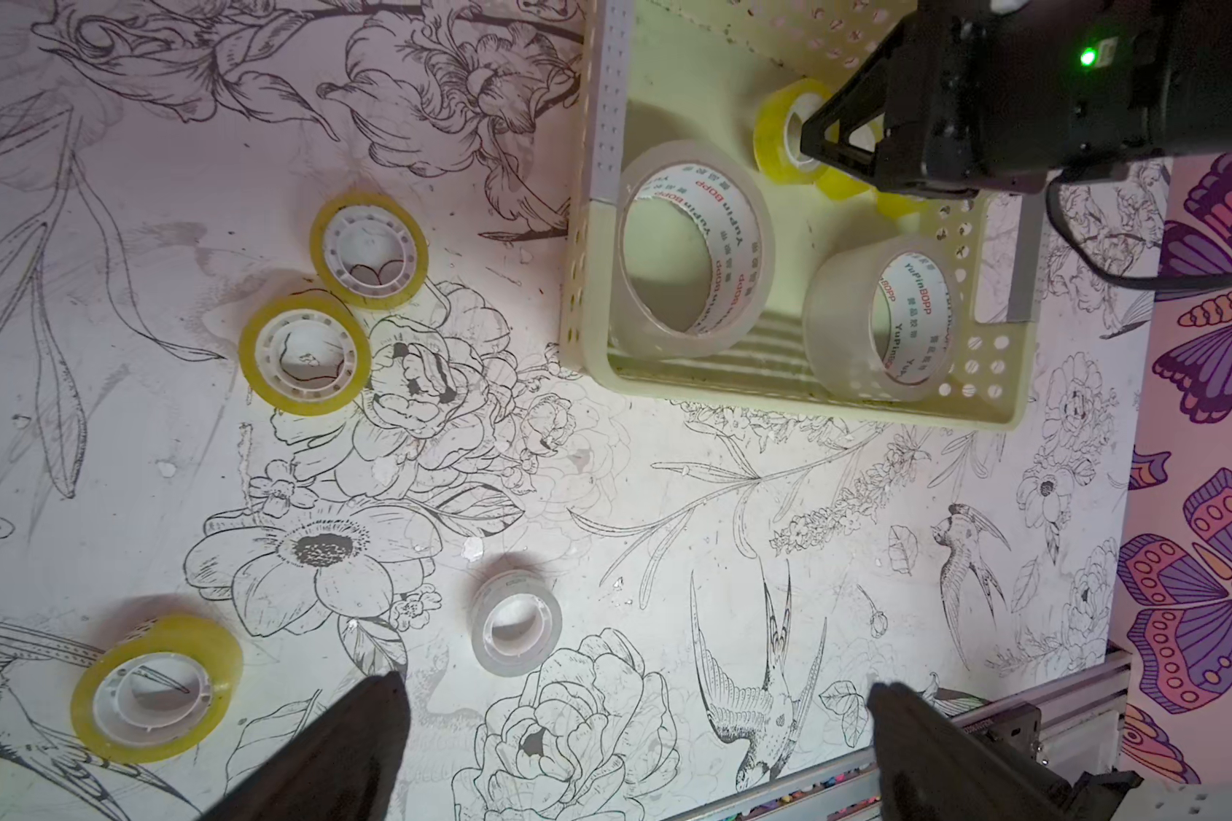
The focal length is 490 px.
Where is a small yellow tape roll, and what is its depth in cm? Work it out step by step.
Pixel: (152, 694)
Edges: (120, 642), (198, 742)
Span in pixels = sqrt((198 - 120)^2 + (742 - 642)^2) = 127 px
Real span: about 4.9 cm
Depth = focal length * real span / span in pixels = 490 * 4.9 / 127 = 18.9 cm
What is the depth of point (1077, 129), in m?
0.16
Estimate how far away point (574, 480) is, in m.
0.28
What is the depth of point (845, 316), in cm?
29.7
